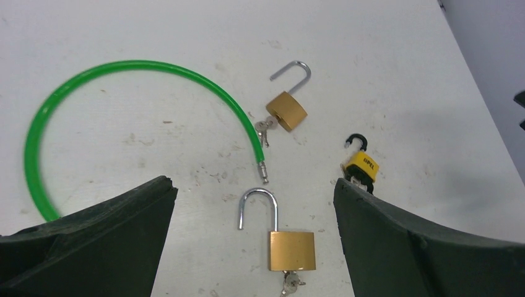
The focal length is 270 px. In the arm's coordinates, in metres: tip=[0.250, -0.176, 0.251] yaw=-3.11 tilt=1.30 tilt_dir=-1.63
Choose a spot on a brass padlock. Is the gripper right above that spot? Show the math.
Brass padlock: pixel (285, 108)
Spot straight below the gripper: (204, 229)
Error right in the picture ≈ 0.108 m
Error up in the picture ≈ 0.192 m
Picture right, in the arm's axes = (cos(yaw), sin(yaw)) = (cos(-3.11), sin(-3.11)) = (-1.000, -0.032)
Picture up, in the arm's axes = (-sin(yaw), cos(yaw)) = (0.032, -1.000)
Move = error right · picture right + error up · picture up = 0.108 · (-1.000, -0.032) + 0.192 · (0.032, -1.000) = (-0.102, -0.195) m
Target = tip + move = (0.250, -0.176) + (-0.102, -0.195) = (0.148, -0.371) m
Distance to move = √((-0.102)² + (-0.195)²) = 0.220 m
Lined up (within 0.02 m)? 0.220 ≥ 0.02, so no
